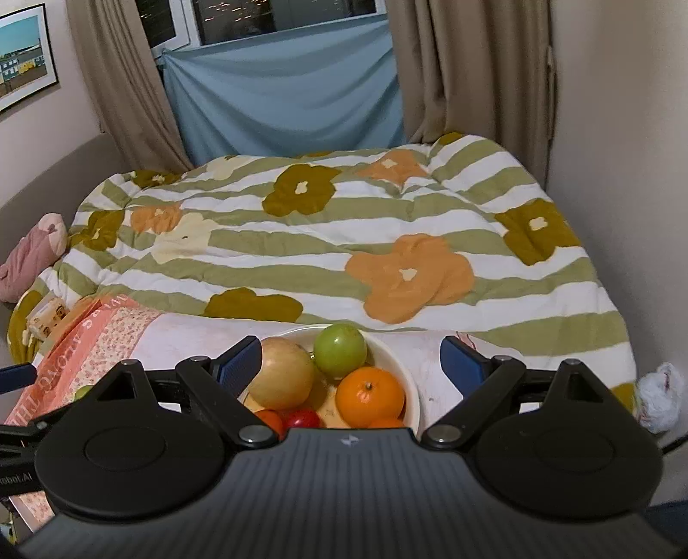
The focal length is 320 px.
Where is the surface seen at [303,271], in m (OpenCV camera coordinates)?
(-0.103, 0.015, 0.736)

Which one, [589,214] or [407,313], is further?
[589,214]

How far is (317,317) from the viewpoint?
2.083 feet

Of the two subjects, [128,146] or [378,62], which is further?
[128,146]

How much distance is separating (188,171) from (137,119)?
1.375ft

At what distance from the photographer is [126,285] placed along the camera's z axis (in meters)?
0.845

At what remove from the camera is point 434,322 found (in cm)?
59.7

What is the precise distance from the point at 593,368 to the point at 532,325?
0.148m

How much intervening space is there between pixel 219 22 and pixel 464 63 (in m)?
1.136

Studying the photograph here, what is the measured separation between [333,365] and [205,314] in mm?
521

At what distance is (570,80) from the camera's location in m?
0.794

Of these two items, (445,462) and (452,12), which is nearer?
(445,462)

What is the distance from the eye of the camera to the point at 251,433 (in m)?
0.056

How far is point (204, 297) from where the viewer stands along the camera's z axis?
751 mm

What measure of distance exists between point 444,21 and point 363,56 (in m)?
0.454

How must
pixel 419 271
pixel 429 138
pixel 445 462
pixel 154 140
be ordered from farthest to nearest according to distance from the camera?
pixel 154 140 > pixel 429 138 > pixel 419 271 > pixel 445 462

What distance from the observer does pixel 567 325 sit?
0.478 m

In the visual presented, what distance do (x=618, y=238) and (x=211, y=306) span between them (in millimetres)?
1149

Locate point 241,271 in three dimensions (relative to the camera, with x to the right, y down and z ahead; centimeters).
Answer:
(-27.4, 1.8, 79.4)

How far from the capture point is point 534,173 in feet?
3.875

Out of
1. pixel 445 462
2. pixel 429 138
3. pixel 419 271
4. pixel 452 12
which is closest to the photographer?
pixel 445 462

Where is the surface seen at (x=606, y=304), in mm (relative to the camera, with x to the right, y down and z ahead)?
(508, 79, 478)

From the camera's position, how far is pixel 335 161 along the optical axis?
1124 millimetres
